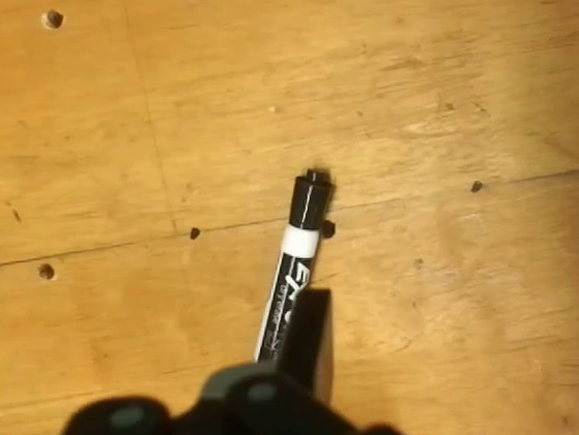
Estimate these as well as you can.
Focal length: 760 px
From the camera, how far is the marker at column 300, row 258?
367 millimeters
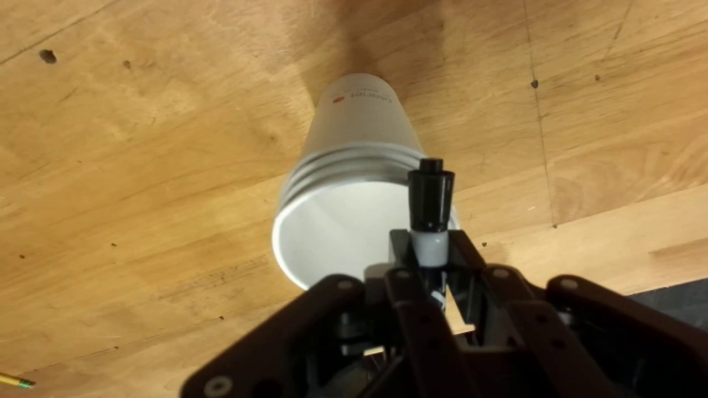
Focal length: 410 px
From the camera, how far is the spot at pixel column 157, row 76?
275 millimeters
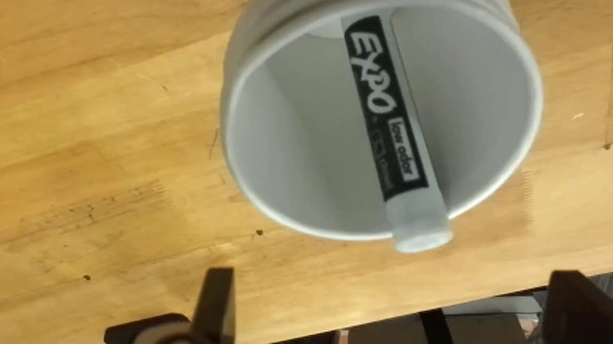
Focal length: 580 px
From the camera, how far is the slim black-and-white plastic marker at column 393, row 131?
167 millimeters
